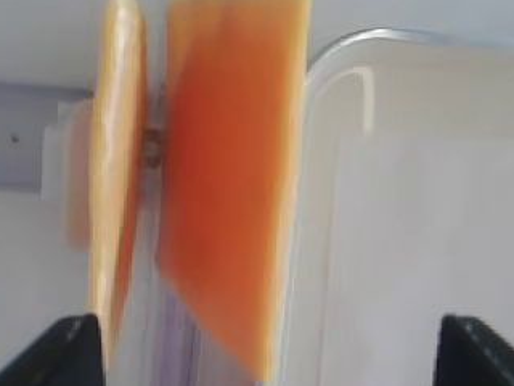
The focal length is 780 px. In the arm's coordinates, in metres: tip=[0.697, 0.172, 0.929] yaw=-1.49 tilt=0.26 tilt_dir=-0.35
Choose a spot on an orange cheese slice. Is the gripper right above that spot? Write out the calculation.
Orange cheese slice: at (236, 47)
Going straight down, the gripper lands at: (237, 252)
Offset right in the image ~ 0.002 m
Offset up in the image ~ 0.047 m
Image right, in the arm's axes = (cos(yaw), sin(yaw)) = (cos(-1.49), sin(-1.49)) = (0.081, -0.997)
Image up, in the arm's axes = (-sin(yaw), cos(yaw)) = (0.997, 0.081)
Move = offset right * image right + offset up * image up = 0.002 * (0.081, -0.997) + 0.047 * (0.997, 0.081) = (0.047, 0.002) m
New position = tip + move = (0.697, 0.172) + (0.047, 0.002) = (0.744, 0.174) m
Distance to move = sqrt(0.047**2 + 0.002**2) = 0.047 m
Lined up (within 0.02 m)? 0.047 >= 0.02, so no
